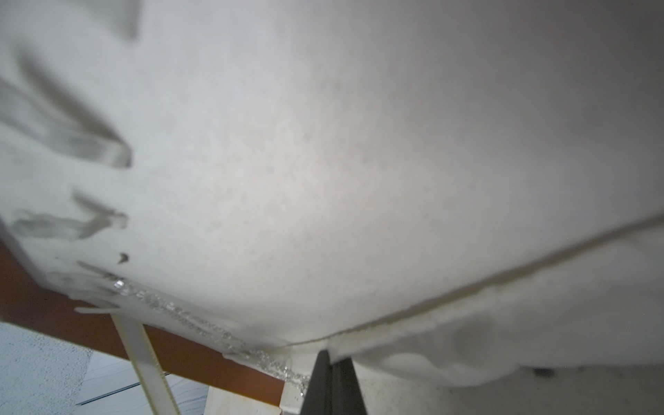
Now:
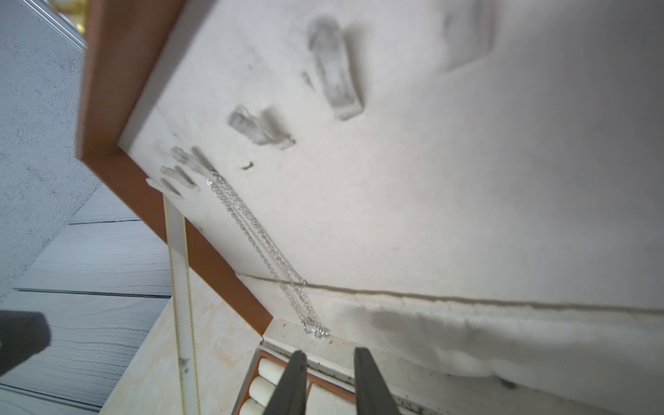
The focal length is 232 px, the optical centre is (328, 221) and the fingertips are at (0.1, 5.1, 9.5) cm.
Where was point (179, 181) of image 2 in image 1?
[105, 294]
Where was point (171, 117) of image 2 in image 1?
[35, 243]
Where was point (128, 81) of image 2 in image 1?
out of view
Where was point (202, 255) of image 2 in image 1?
[179, 353]
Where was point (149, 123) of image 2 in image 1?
[32, 257]
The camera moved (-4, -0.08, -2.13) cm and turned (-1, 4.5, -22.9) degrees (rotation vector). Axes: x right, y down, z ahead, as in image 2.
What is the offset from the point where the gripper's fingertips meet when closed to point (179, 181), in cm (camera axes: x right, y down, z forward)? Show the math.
In image 1: (105, 294)
Lens distortion: small
With the camera's turn undone = (105, 294) rotated by (1, -4.5, 22.9) degrees = (56, 192)
Disparity in x = 56 − 179 = -123 px
Pixels from centre = 56 − 328 = -272 px
Depth = (focal length × move right − pixels from centre × move ahead) ÷ disparity = (232 × (-4) − (-272) × (-2.13)) ÷ (-123) = (-928 − 579.36) ÷ (-123) = -1507.36 ÷ (-123) = 12.3 cm
Right of the camera = (x − centre x) × depth ÷ focal length = (179 − 328) × 12.3 ÷ 232 = -7.9 cm
Down from the camera = (y − centre y) × depth ÷ focal length = (181 − 221) × 12.3 ÷ 232 = -2.1 cm
From the fingertips = (right, down, depth) − fingertips = (-7.9, -2.1, 12.3) − (0.1, 5.1, 9.5) = (-8.0, -7.2, 2.8) cm
Would closing now pinch that exact spot? no
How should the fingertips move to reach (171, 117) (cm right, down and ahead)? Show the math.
In image 1: (35, 243)
Lens distortion: small
With the camera's turn undone = (35, 243) rotated by (1, -4.5, 22.9) degrees = (-1, 108)
Disparity in x = -1 − 171 = -172 px
Pixels from centre = -1 − 328 = -329 px
Depth = (focal length × move right − pixels from centre × move ahead) ÷ disparity = (232 × (-4) − (-329) × (-2.13)) ÷ (-172) = (-928 − 700.77) ÷ (-172) = -1628.77 ÷ (-172) = 9.5 cm
Right of the camera ≈ -6.5 cm
Down from the camera ≈ -4.0 cm
From the fingertips = (right, down, depth) − fingertips = (-6.5, -4.0, 9.5) − (0.1, 5.1, 9.5) = (-6.6, -9.1, 0.0) cm
Would closing now pinch that exact spot? no
